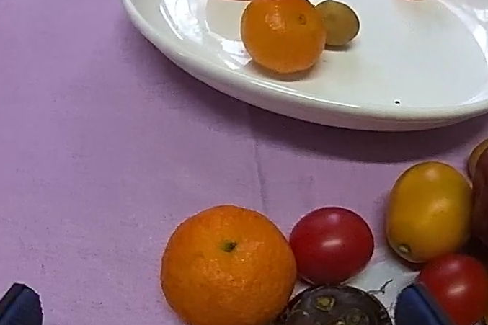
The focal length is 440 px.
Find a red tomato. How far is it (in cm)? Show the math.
Position in the image: (333, 244)
Edge pixels: (321, 207), (343, 281)
Apparent size = sqrt((343 - 321)^2 + (281 - 207)^2) = 77 px
Physical size: about 2.7 cm
Distance = focal length * physical size / apparent size = 440 * 2.7 / 77 = 15.4 cm
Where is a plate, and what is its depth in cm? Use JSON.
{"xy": [445, 55], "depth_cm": 24.5}
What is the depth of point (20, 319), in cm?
9.9
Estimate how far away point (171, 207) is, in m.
0.18
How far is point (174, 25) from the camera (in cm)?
24.3
